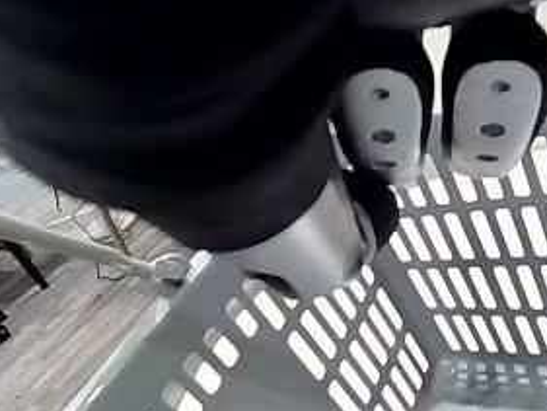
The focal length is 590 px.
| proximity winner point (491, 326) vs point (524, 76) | Point (524, 76) |
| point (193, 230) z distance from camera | 8.9 cm |
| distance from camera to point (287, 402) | 31.4 cm |
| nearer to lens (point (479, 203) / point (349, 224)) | Point (349, 224) |
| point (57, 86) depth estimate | 6.6 cm |
